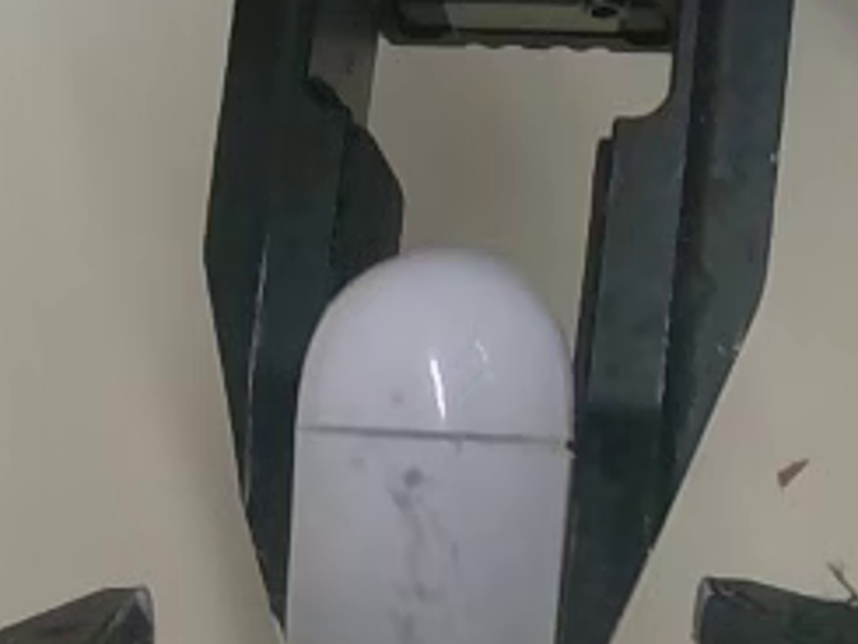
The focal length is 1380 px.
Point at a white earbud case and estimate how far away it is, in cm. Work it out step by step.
Position in the image: (421, 533)
Opposite edges: (292, 533), (561, 547)
Apparent span = √((561 − 292)² + (547 − 533)²) = 269 px
Actual span ≈ 1.9 cm
Depth = focal length × actual span / apparent span = 1380 × 1.9 / 269 = 9.7 cm
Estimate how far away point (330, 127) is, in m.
0.13
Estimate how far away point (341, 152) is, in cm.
12.7
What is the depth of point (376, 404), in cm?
9.7
